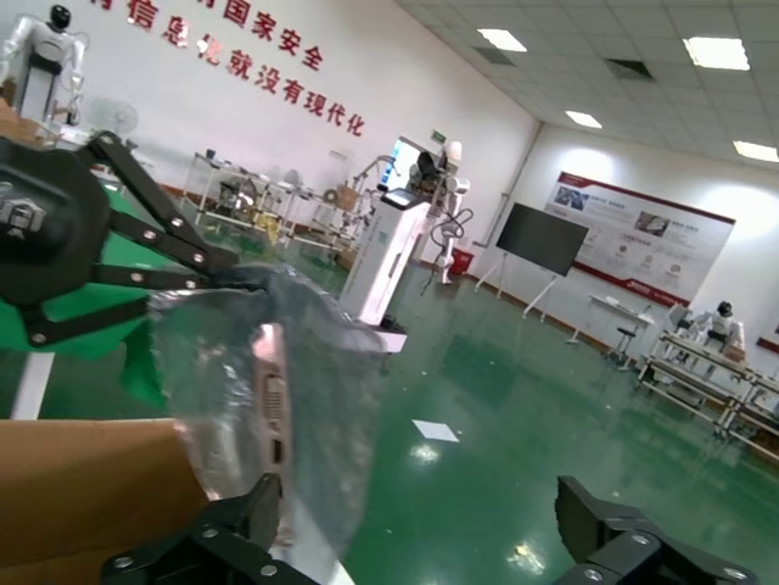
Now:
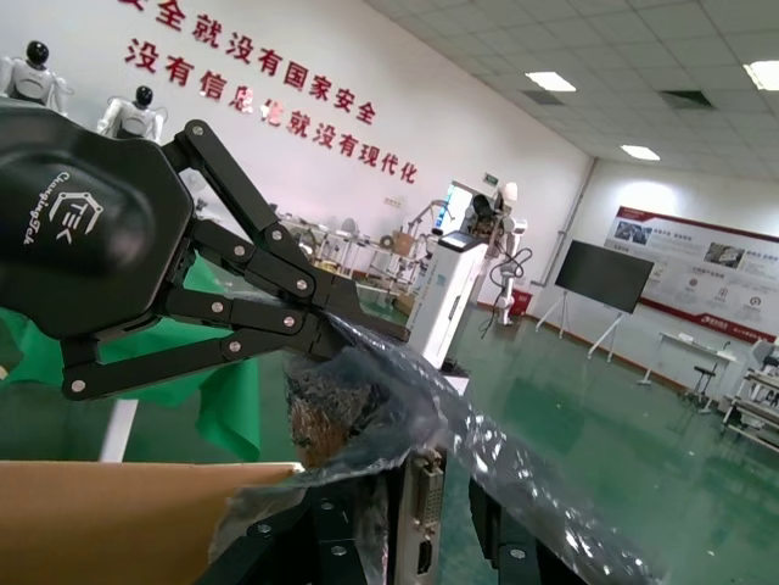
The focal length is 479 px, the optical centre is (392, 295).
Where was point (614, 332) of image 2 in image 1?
[548, 293]
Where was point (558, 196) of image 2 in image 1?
[503, 158]
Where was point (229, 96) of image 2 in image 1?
[161, 27]
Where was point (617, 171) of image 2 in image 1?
[561, 136]
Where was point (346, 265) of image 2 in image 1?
[288, 217]
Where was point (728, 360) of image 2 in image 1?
[647, 322]
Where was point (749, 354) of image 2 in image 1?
[665, 317]
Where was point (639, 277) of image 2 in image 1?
[574, 241]
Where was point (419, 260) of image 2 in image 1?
[363, 215]
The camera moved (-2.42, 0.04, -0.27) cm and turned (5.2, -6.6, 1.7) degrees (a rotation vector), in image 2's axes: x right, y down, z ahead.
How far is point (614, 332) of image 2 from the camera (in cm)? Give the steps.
Match in image 1: (548, 293)
Lens distortion: small
With the camera's turn undone = (548, 293) rotated by (-5.2, 6.6, -1.7) degrees = (613, 332)
Disparity in x = 613 − 614 = -1 px, too small to triangulate
Estimated depth ≈ 677.5 cm
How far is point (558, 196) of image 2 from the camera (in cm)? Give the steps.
Match in image 1: (503, 158)
Lens distortion: small
With the camera's turn undone = (503, 158) rotated by (-5.2, 6.6, -1.7) degrees = (556, 196)
Disparity in x = 556 − 558 = -2 px, too small to triangulate
Estimated depth ≈ 733.3 cm
